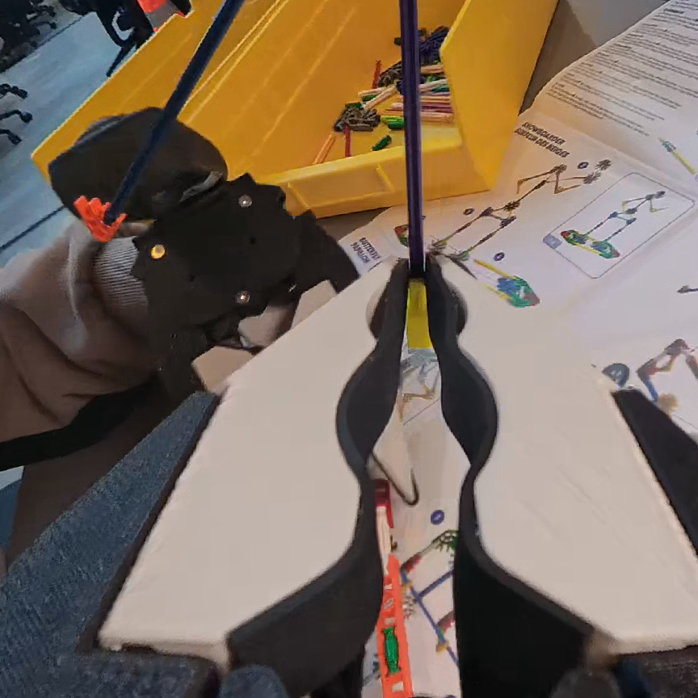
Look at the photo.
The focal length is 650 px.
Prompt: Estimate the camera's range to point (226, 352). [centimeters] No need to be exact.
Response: 29

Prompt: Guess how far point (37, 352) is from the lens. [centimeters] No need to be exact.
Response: 44

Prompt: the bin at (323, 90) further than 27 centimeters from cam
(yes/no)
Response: yes

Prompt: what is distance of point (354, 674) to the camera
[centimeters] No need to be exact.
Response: 26

